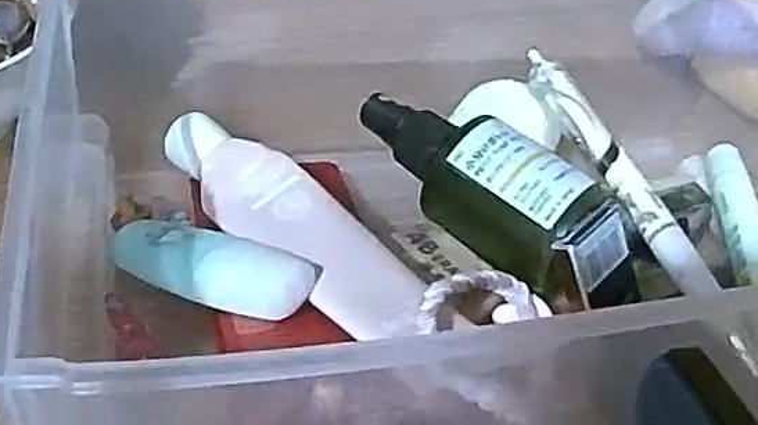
(1) Tell me if the dark spray bottle is wider than 10 cm.
[A] No
[B] Yes
Solution: A
(2) Estimate the distance from the camera to the dark spray bottle.
[A] 190.1 cm
[B] 49.8 cm
[C] 97.3 cm
[D] 25.5 cm
Solution: D
